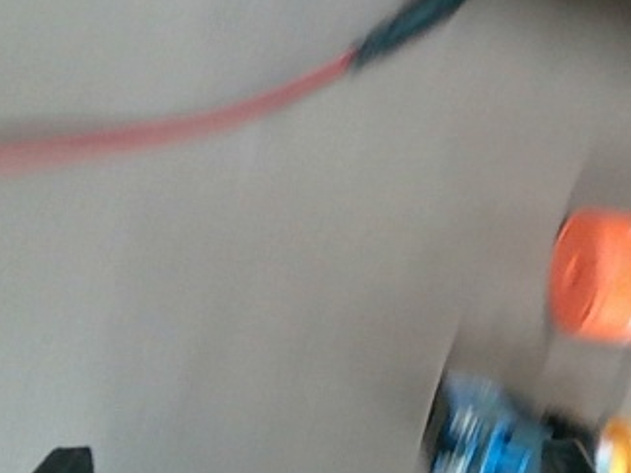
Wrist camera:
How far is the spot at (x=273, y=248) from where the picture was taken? 0.290 metres.
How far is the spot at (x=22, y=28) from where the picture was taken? 0.267 metres.
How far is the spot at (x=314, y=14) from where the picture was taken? 0.274 metres.
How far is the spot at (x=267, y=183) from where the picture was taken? 0.285 metres.
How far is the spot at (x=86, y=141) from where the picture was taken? 0.277 metres.
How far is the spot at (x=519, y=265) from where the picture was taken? 0.301 metres.
